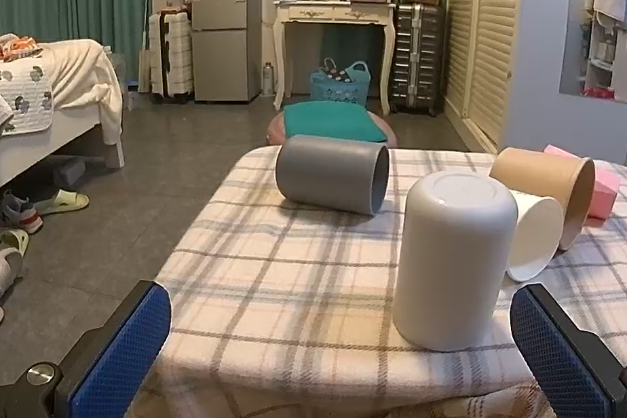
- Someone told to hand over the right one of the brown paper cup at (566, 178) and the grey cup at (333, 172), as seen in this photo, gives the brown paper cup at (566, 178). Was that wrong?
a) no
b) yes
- a
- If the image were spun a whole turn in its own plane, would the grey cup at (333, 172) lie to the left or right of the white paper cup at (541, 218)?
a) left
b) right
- a
